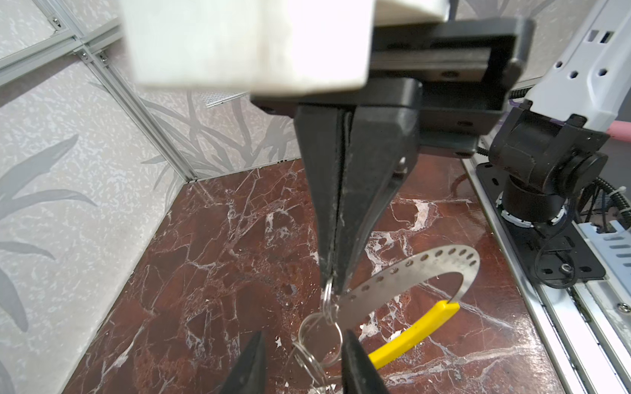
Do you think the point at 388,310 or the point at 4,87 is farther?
the point at 4,87

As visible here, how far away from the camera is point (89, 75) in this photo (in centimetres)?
56.7

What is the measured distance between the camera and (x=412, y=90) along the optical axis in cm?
8.7

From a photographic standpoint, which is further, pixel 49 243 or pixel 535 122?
pixel 49 243

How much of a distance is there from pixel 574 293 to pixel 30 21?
973 millimetres

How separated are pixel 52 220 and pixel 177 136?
1.134 feet

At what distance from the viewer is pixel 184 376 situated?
0.37 metres

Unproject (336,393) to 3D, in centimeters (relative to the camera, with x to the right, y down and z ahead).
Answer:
(2.4, 21.8, 29.9)

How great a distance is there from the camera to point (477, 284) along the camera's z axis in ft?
1.10

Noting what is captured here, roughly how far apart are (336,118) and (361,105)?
0.01 meters

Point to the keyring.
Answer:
(418, 266)

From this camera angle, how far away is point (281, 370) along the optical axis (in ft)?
1.09

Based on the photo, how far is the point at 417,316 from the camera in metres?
0.33

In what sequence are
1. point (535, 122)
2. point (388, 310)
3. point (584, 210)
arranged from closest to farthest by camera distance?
1. point (535, 122)
2. point (388, 310)
3. point (584, 210)

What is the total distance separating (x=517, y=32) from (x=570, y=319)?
346 mm

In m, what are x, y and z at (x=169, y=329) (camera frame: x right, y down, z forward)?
(-0.256, 0.216, 0.427)

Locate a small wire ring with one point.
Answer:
[328,298]

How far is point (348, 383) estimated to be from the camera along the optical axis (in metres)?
0.08

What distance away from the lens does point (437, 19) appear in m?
0.08
